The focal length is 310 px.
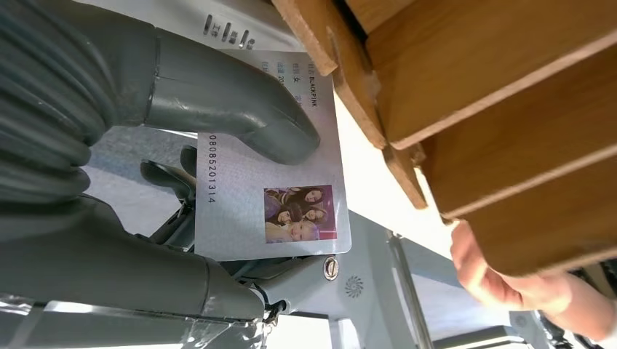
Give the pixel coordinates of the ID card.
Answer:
(273, 167)

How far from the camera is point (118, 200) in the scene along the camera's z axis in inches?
63.94
